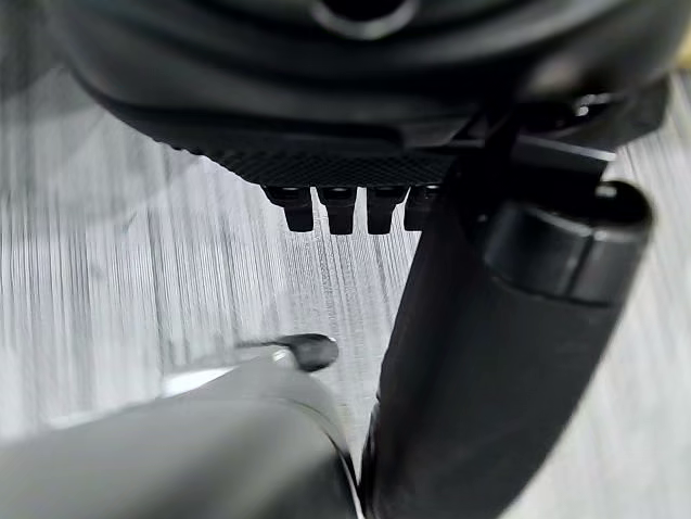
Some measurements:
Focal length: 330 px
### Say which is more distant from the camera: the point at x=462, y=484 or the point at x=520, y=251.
point at x=462, y=484

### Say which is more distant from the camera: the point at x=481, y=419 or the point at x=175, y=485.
point at x=175, y=485

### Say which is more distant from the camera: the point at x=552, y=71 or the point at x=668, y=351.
point at x=668, y=351

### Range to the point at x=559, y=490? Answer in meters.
0.558

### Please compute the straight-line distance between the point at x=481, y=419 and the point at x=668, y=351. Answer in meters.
0.875

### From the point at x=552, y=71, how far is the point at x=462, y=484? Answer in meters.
0.079

